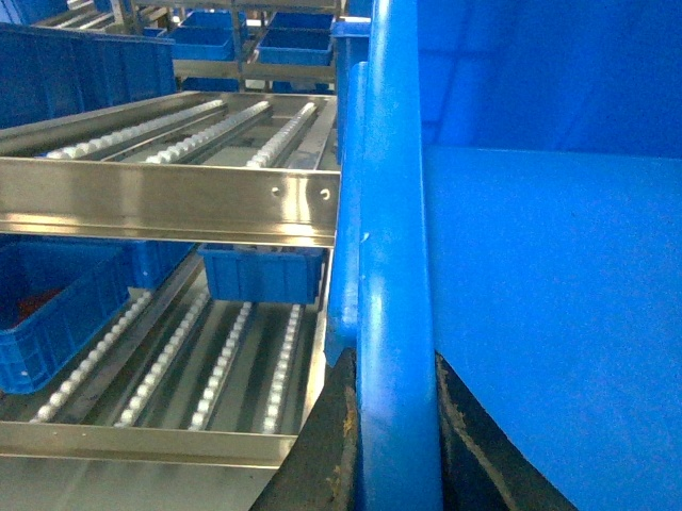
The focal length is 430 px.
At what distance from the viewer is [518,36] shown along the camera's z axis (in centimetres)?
24.4

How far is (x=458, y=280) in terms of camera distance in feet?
0.860

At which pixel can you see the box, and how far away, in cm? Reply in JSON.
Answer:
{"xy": [554, 320], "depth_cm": 25.2}

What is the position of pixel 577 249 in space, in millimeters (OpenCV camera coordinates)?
(146, -10, 277)

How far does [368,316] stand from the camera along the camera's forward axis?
3.50 inches

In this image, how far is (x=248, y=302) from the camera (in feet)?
4.429

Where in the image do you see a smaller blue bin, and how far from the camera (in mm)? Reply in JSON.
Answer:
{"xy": [261, 272], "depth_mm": 1250}

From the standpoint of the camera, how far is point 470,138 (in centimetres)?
29.4

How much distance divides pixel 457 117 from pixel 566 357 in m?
0.162

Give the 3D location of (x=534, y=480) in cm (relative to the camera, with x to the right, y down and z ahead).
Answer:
(2.7, 3.2, 6.3)

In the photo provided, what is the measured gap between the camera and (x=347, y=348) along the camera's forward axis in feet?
0.295

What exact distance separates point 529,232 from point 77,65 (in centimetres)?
102.4

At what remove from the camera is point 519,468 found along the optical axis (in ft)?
0.212

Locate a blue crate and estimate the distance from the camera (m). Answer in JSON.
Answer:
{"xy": [59, 309], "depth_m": 0.937}

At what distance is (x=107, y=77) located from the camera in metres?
0.986

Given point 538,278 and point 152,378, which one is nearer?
point 538,278

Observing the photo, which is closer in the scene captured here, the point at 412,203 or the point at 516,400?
the point at 412,203

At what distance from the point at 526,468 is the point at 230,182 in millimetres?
543

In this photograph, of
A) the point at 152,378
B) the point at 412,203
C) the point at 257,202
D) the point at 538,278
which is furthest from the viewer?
the point at 152,378

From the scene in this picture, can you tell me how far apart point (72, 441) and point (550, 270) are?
949 mm
